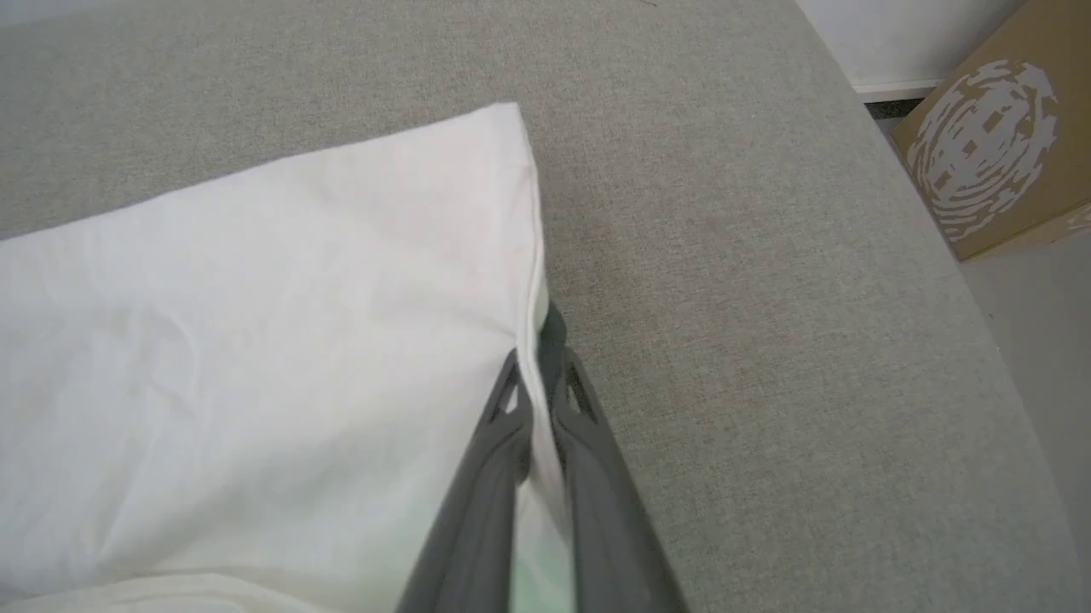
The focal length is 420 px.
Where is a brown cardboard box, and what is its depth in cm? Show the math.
Location: (989, 161)
Opposite edges: (990, 35), (990, 256)
Size in pixels = 256 - 35 = 221 px
True size ≈ 28.6 cm
Distance = focal length · true size / size in pixels = 420 · 28.6 / 221 = 54.4 cm
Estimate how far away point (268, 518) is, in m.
0.13
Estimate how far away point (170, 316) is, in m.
0.15
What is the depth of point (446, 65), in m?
0.22
